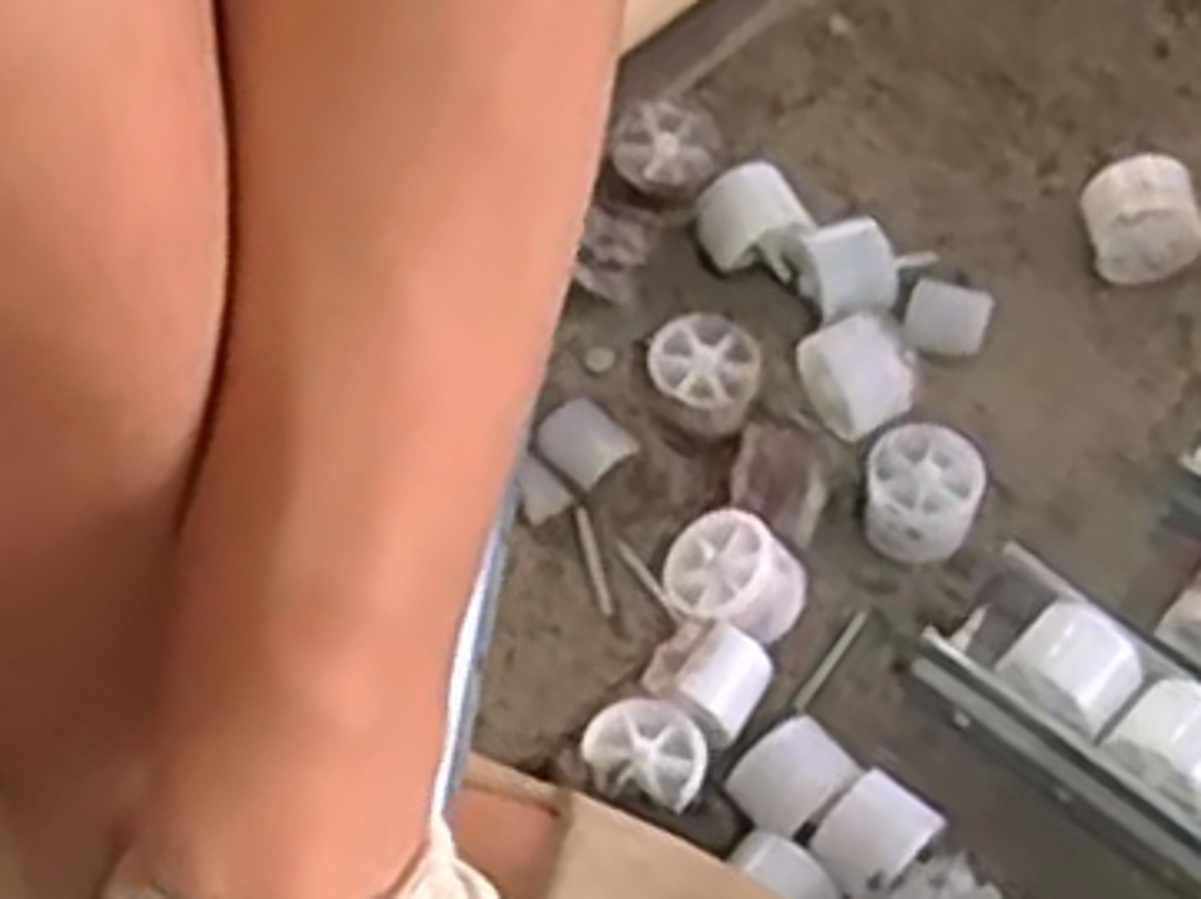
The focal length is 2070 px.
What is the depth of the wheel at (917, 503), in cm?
62.6
